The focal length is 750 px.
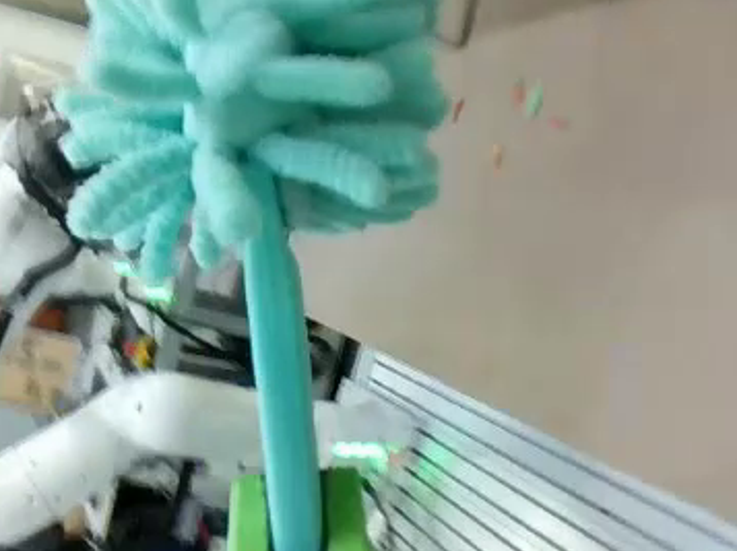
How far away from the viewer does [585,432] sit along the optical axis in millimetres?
583

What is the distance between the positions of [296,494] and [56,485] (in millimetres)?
872

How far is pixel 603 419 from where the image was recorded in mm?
571

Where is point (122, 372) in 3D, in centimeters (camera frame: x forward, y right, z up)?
(256.4, -88.0, -35.0)

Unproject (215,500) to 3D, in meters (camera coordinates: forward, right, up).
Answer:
(2.527, -0.533, -0.802)

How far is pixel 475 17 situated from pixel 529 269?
344mm

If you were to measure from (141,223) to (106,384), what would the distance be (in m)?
2.786

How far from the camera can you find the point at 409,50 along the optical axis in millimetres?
137

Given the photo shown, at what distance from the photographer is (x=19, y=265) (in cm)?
98.3

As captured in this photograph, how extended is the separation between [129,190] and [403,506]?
0.932 metres

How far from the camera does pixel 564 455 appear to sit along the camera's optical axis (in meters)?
0.777

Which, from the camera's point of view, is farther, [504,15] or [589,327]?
[504,15]

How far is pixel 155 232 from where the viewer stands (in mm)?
140

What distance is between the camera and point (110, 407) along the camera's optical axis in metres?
0.916

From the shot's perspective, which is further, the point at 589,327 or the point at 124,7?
the point at 589,327

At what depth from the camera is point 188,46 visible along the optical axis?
0.128 metres

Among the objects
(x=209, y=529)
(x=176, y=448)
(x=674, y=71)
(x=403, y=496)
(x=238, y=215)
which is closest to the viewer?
(x=238, y=215)

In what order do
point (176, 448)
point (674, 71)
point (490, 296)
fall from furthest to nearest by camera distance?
point (176, 448) > point (490, 296) > point (674, 71)

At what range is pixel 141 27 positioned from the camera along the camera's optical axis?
0.135m

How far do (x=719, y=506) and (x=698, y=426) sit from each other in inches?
2.37

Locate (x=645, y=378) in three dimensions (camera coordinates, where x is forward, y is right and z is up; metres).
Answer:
(0.542, 0.213, -0.077)

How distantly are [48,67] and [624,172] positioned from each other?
6.008 m

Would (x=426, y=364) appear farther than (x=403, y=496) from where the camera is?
No
